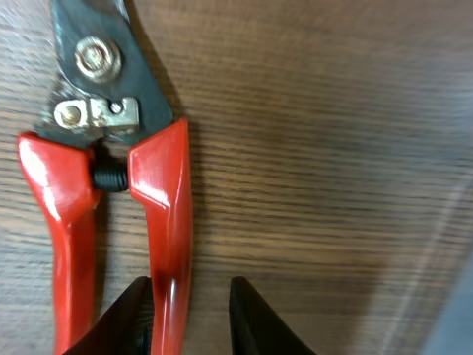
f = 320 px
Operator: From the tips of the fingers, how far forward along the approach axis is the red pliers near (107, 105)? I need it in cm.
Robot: About 1.9 centimeters
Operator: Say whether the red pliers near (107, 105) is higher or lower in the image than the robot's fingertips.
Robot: Higher
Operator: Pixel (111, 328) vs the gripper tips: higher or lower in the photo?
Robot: Lower
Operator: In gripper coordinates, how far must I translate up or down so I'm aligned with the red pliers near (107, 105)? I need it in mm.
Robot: Up by 51 millimeters
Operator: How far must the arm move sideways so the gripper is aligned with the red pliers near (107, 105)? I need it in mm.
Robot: Left by 24 millimeters
